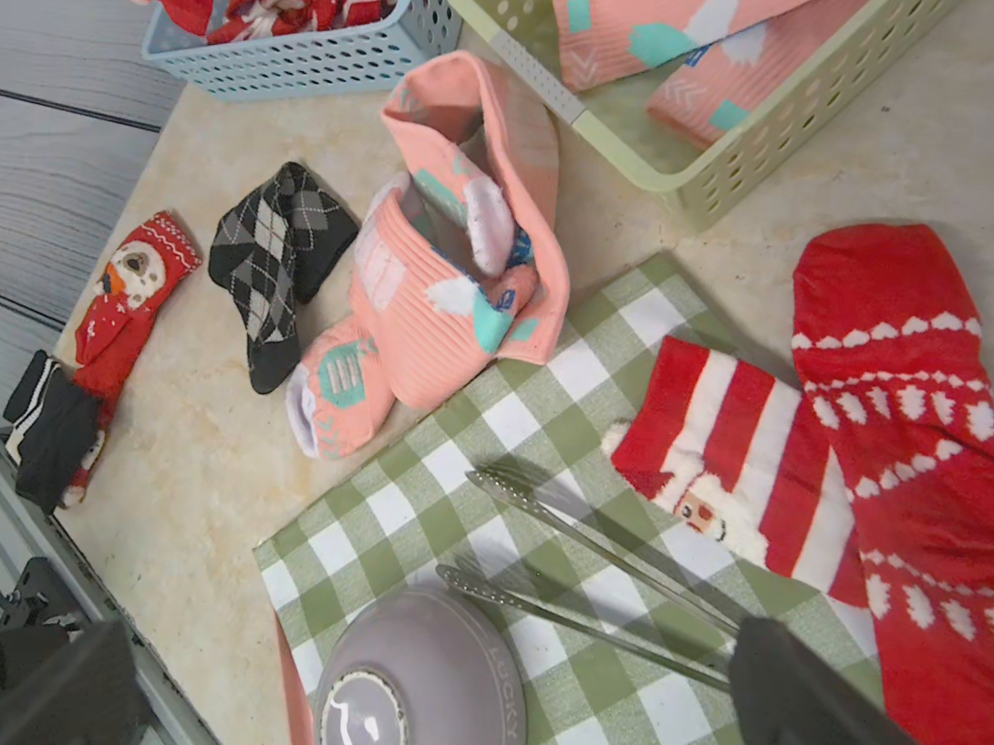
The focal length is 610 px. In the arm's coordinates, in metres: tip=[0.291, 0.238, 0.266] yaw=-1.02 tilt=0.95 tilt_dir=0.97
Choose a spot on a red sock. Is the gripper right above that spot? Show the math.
Red sock: pixel (979, 584)
Spot straight below the gripper: (689, 574)
Error right in the picture ≈ 0.107 m
Error up in the picture ≈ 0.001 m
Picture right, in the arm's axes = (cos(yaw), sin(yaw)) = (cos(-1.02), sin(-1.02)) = (0.523, -0.852)
Picture up, in the arm's axes = (-sin(yaw), cos(yaw)) = (0.852, 0.523)
Move = error right * picture right + error up * picture up = 0.107 * (0.523, -0.852) + 0.001 * (0.852, 0.523) = (0.057, -0.091) m
Goal = tip + move = (0.291, 0.238) + (0.057, -0.091) = (0.348, 0.147) m
Distance to move = sqrt(0.057^2 + (-0.091)^2) = 0.107 m
Lined up (within 0.02 m)? 0.107 >= 0.02, so no
